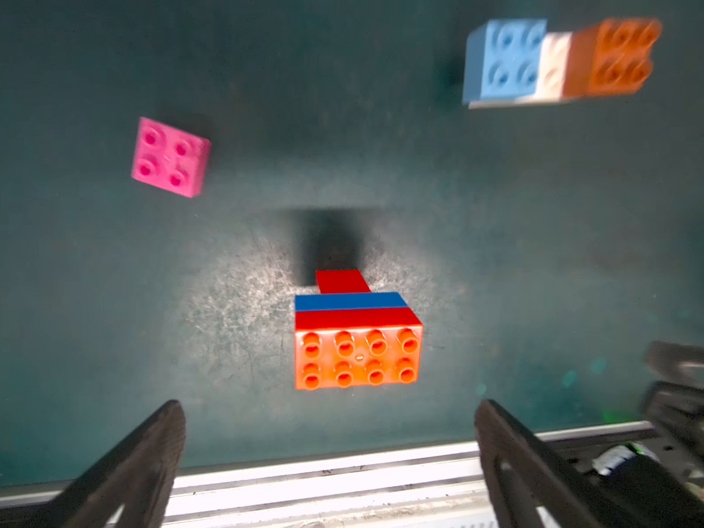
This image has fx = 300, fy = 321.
Query: Of the pink four-stud square brick at pixel (x=172, y=155) and the blue brick at pixel (x=504, y=46), how many sit further left in the photo than the blue brick at pixel (x=504, y=46): none or one?
Result: One.
Query: Sweeping the pink four-stud square brick at pixel (x=172, y=155) away from the blue brick at pixel (x=504, y=46) means moving it which way in the image, left or right?
Result: Left.
Query: If you index the photo as a matrix with rows counted from the top, does the pink four-stud square brick at pixel (x=172, y=155) sit in an earlier row than the blue brick at pixel (x=504, y=46)?
Result: No.
